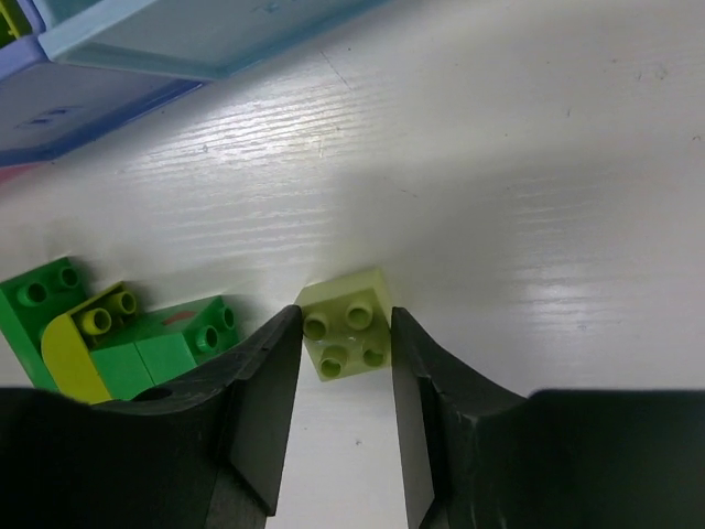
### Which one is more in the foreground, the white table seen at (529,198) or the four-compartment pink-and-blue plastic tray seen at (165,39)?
the four-compartment pink-and-blue plastic tray

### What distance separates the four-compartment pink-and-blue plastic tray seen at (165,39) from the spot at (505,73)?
9.9 centimeters

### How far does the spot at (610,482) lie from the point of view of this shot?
3.0 centimeters

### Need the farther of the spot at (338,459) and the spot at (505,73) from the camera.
the spot at (338,459)

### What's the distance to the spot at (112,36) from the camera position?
7.8 centimeters

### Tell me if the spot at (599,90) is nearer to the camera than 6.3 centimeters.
no

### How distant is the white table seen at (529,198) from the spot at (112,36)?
12.6 centimeters

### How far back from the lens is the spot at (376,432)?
18.7 centimeters

